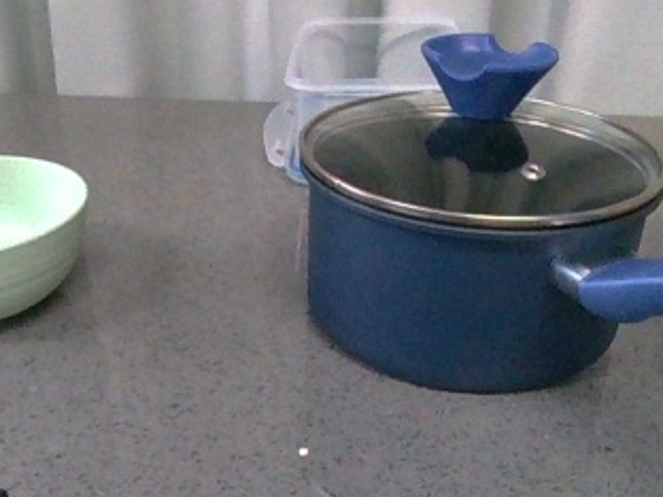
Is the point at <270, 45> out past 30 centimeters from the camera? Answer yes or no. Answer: yes
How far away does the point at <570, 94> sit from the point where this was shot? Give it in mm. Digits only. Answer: 787
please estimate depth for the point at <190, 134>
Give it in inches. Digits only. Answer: 27.6
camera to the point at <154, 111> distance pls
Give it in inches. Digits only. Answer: 29.6
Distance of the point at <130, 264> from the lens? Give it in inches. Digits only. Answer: 19.3
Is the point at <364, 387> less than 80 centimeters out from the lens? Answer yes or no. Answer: yes
